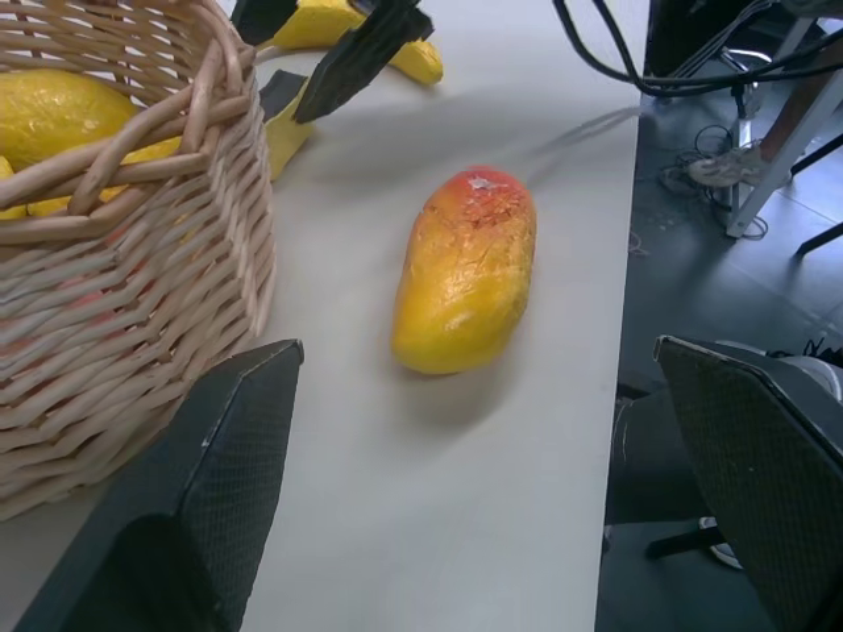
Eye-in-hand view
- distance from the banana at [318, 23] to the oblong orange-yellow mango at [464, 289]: 29.9cm.
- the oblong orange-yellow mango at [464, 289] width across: 4.7cm.
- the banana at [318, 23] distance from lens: 37.8cm.
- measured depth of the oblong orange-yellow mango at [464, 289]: 17.9cm.
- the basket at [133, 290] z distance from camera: 12.9cm.
